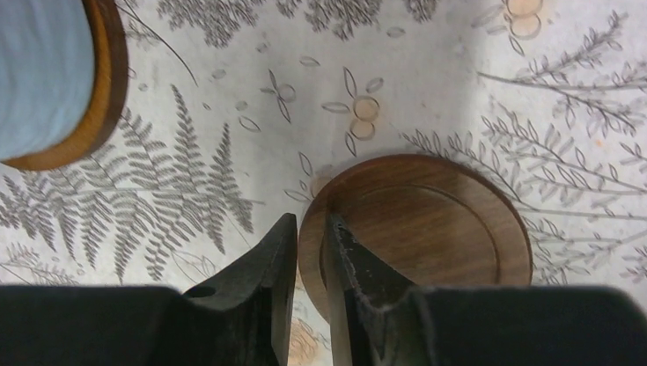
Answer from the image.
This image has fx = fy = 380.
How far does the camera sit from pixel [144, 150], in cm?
17.1 centimeters
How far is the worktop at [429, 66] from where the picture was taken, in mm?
134 millimeters
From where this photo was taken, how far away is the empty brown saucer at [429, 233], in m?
0.147 meters
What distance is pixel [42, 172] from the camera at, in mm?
189 millimeters
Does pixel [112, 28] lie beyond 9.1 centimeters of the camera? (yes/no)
Yes
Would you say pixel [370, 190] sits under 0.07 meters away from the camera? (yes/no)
No
